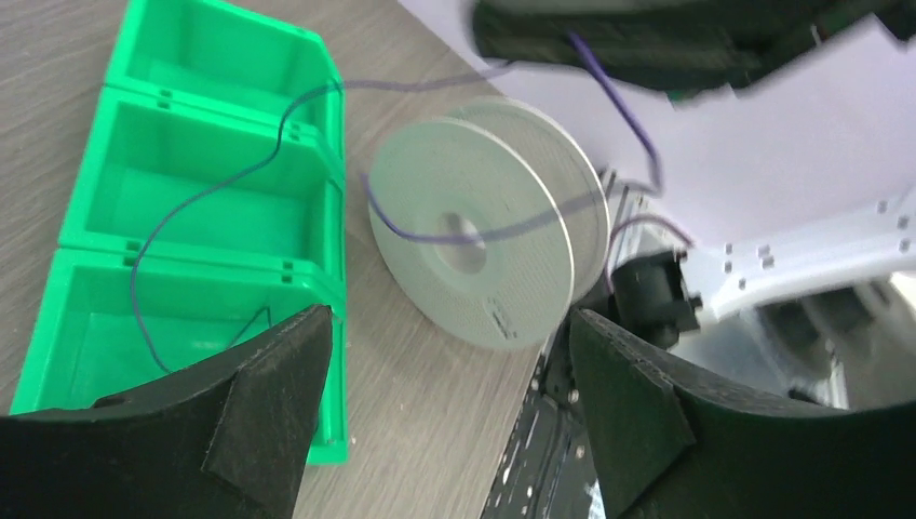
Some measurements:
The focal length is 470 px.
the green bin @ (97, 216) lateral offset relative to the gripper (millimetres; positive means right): -225
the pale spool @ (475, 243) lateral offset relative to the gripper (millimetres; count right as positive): +17
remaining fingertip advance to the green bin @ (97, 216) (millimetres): 128
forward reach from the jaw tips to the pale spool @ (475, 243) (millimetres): 165
